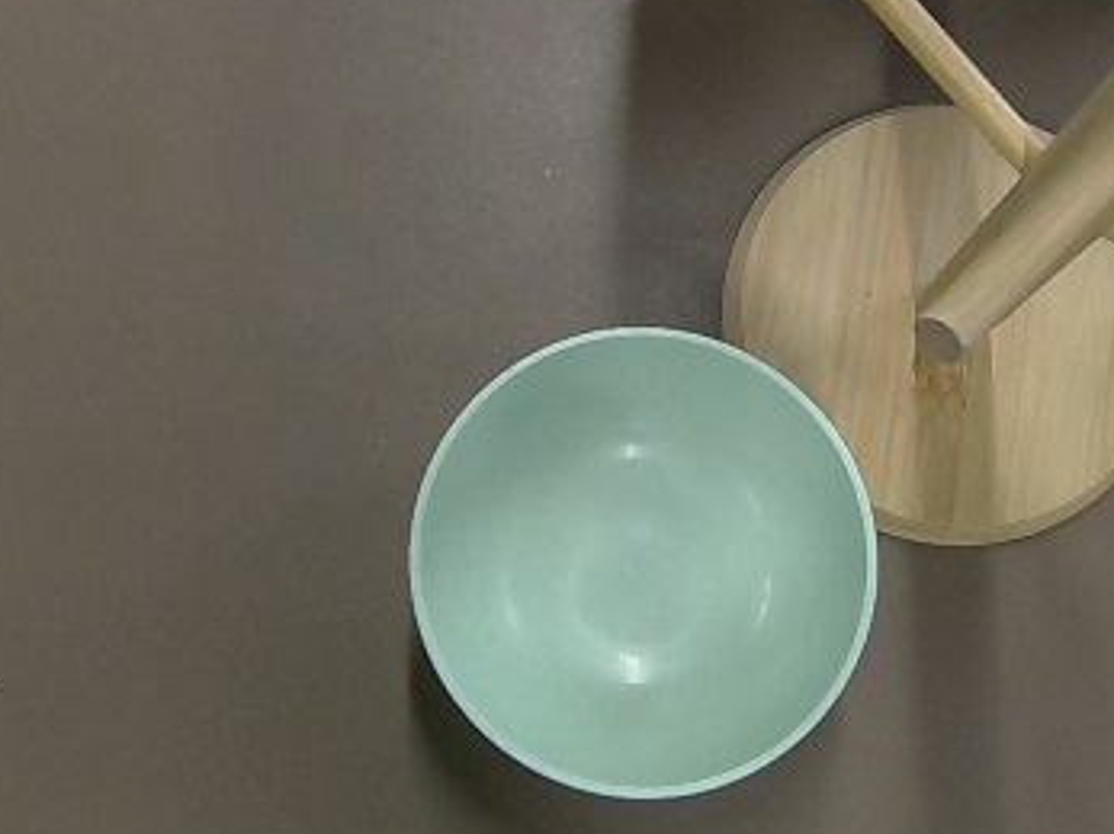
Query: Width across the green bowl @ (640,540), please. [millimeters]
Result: approximately 134 millimeters
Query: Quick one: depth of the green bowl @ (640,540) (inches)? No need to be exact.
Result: approximately 19 inches
